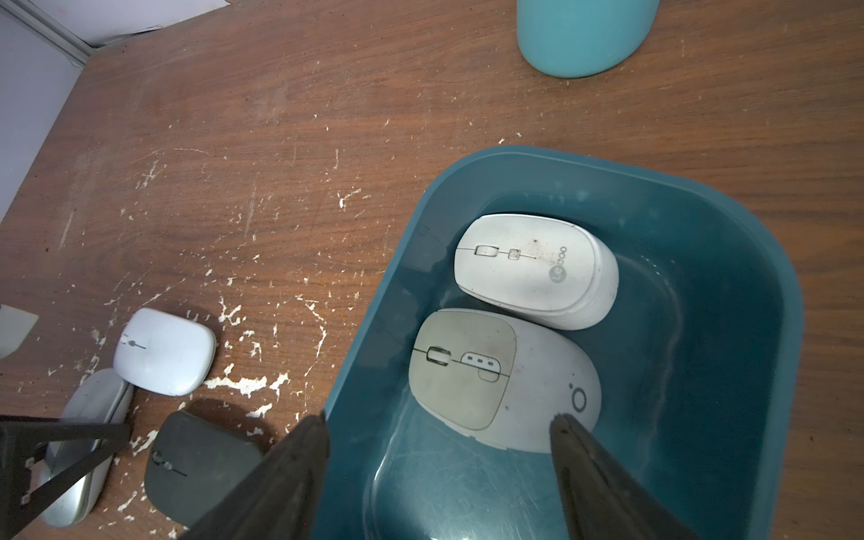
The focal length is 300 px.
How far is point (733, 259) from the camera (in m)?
0.133
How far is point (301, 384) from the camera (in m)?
0.229
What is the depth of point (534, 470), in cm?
17.0
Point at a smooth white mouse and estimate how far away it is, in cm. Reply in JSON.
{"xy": [499, 374], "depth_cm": 15.3}
